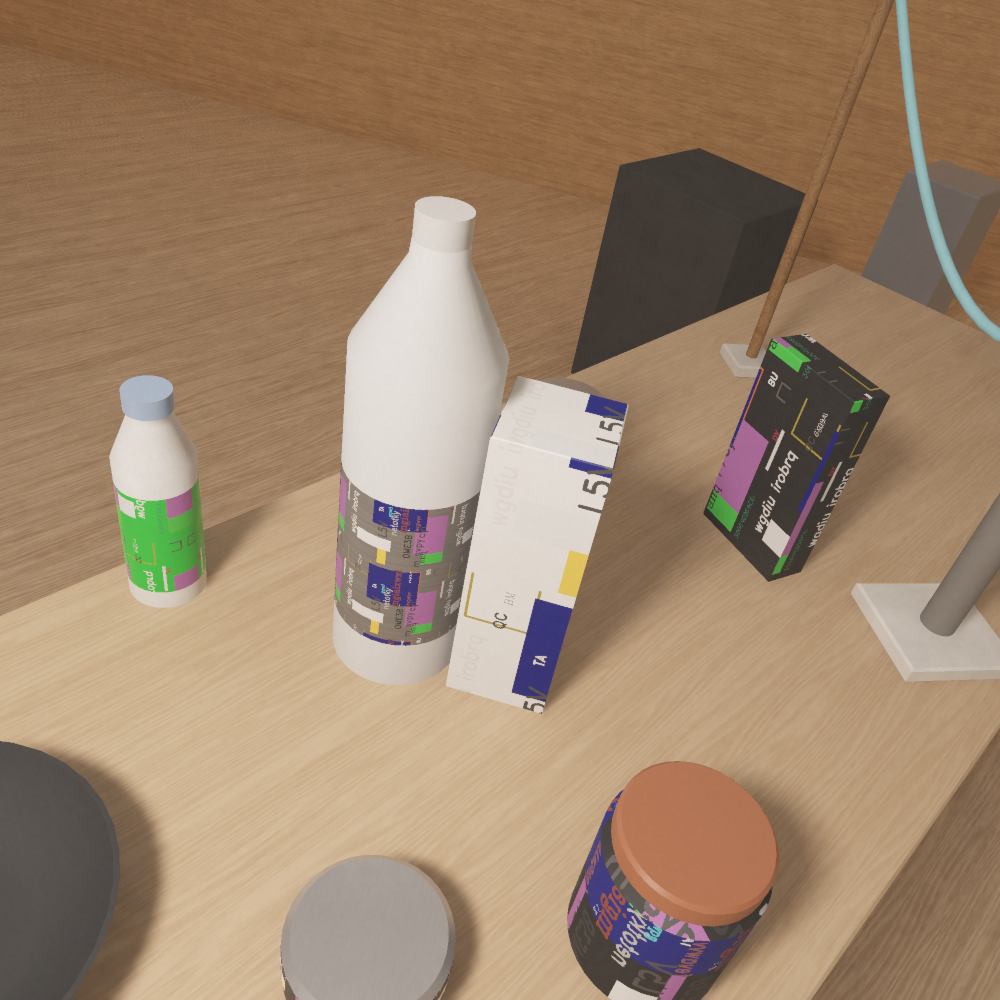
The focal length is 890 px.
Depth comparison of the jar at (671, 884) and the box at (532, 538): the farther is the box.
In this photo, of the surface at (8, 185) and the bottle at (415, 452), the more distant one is the surface at (8, 185).
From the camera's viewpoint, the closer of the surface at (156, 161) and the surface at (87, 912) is the surface at (87, 912).
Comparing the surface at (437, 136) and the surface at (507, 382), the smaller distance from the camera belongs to the surface at (507, 382).
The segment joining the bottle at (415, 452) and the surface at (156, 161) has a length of 118 in.
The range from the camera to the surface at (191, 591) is 24 in.
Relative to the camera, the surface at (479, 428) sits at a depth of 19 in.
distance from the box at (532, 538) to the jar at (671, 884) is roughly 8 in
